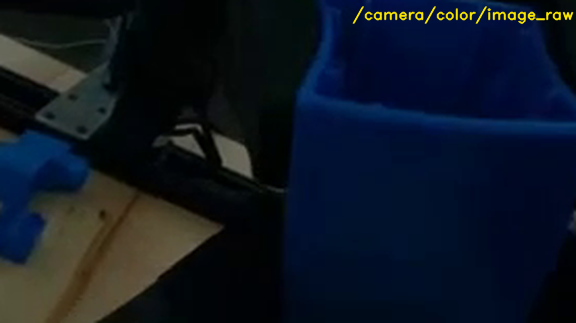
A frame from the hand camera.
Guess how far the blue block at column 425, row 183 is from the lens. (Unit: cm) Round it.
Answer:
7 cm
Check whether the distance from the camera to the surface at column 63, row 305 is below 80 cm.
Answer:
Yes
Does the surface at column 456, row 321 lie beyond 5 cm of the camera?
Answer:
Yes
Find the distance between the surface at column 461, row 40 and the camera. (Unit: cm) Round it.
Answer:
9 cm
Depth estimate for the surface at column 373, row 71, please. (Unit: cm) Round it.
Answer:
10 cm
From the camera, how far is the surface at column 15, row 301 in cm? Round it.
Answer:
44 cm
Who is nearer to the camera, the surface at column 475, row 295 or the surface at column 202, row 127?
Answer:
The surface at column 475, row 295
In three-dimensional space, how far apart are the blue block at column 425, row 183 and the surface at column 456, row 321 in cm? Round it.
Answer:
2 cm
